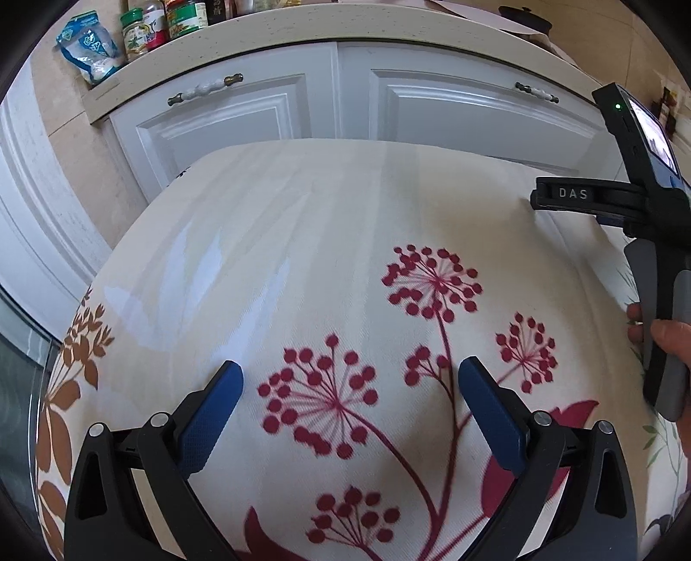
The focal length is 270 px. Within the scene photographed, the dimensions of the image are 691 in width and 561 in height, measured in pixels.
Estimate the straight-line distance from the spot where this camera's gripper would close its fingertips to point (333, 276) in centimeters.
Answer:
4.5

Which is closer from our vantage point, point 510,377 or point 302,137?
point 510,377

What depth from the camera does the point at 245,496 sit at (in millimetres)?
78

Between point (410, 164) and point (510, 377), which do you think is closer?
point (510, 377)

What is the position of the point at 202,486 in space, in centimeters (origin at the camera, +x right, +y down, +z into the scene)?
(-6.4, 8.6, 7.8)

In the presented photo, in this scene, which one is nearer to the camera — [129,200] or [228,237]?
[228,237]

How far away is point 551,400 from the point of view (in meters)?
0.096

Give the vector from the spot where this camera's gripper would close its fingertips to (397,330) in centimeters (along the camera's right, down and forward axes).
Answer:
(2.3, -1.6, -0.7)

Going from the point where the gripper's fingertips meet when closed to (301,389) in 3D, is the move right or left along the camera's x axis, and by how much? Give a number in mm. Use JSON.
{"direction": "left", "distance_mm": 20}

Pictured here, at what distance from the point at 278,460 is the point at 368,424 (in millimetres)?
40

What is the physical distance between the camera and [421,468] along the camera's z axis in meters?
0.087

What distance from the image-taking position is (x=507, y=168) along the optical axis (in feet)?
0.739

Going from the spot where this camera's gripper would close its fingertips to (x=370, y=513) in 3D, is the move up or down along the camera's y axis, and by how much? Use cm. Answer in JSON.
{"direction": "down", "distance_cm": 5.2}

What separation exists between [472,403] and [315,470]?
68 mm

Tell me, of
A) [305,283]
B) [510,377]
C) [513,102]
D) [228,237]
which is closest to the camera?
[510,377]

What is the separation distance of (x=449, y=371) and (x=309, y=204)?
0.468ft

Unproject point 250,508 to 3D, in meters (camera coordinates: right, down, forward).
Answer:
(-0.040, 0.089, 0.076)

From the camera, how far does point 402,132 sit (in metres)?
0.405

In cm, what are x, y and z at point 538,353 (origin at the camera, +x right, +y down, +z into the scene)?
(10.0, 3.3, 11.2)

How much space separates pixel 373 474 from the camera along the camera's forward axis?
0.284 ft

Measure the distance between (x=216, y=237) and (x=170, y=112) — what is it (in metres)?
0.319

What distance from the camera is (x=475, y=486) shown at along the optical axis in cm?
7.9

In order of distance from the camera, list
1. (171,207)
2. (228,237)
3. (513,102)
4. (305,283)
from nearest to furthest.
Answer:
(305,283), (228,237), (171,207), (513,102)

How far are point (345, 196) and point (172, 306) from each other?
0.464 feet

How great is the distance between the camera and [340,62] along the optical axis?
0.285 meters

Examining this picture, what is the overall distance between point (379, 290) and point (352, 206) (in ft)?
0.243

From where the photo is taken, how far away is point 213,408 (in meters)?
0.082
